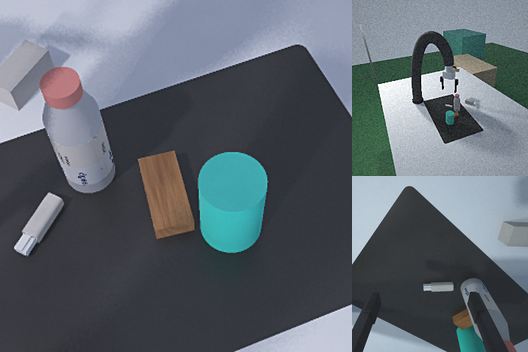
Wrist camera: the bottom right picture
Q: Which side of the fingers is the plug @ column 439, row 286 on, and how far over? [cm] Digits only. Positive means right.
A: 2.8
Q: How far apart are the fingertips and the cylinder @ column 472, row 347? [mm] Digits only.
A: 214
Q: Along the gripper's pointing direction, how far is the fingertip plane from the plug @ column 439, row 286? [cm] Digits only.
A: 8.8
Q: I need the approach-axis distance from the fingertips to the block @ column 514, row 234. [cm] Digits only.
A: 7.2
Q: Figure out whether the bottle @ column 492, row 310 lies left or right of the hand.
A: right
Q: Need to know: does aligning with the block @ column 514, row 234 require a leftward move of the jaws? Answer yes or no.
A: no
